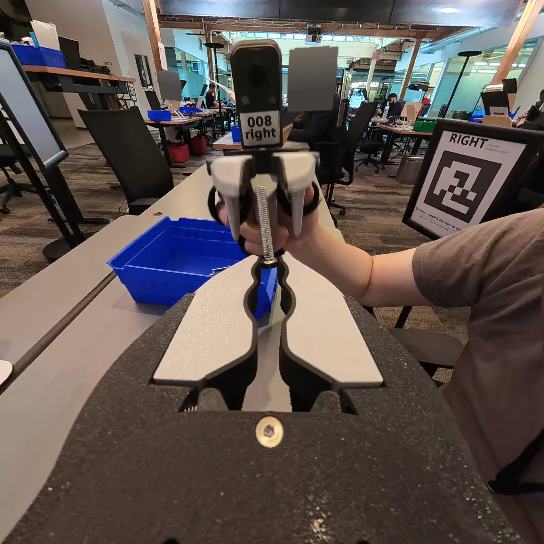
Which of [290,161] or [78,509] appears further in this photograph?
[290,161]

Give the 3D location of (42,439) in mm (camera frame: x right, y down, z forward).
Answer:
(-279, 203, 277)

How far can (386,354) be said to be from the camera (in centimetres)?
7.2

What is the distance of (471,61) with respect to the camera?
4.871 metres

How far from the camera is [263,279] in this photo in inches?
21.20

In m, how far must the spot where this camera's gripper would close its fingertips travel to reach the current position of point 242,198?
0.064

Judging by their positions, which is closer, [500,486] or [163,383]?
[163,383]

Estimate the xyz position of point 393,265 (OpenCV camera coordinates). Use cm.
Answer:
(21.1, -1.2, 39.7)

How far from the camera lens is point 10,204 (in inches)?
99.94

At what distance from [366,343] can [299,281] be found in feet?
0.131

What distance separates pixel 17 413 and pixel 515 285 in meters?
0.641

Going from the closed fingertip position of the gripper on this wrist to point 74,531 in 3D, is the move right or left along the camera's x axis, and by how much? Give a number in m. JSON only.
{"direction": "left", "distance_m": 0.031}

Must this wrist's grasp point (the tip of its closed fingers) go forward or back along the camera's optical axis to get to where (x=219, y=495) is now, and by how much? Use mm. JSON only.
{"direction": "back", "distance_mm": 103}

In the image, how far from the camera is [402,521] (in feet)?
0.127

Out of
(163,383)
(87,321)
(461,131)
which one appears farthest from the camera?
(461,131)

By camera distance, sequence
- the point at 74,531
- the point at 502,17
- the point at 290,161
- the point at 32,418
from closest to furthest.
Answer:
the point at 74,531 → the point at 290,161 → the point at 32,418 → the point at 502,17

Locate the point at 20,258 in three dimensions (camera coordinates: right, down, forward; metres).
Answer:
(-1.940, -0.104, 1.761)

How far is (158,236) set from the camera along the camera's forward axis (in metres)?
0.530

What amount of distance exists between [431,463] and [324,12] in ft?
21.994

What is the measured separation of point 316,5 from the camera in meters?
4.336

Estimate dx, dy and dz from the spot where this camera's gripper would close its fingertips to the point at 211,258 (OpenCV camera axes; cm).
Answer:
(-15.8, -2.7, 45.7)

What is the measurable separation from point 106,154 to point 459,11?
6.860 meters

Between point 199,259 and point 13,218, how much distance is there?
3.006 metres

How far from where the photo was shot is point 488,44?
483.6cm

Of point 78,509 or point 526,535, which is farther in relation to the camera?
point 526,535

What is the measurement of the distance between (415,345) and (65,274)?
83.4 cm

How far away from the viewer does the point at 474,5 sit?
13.834 feet
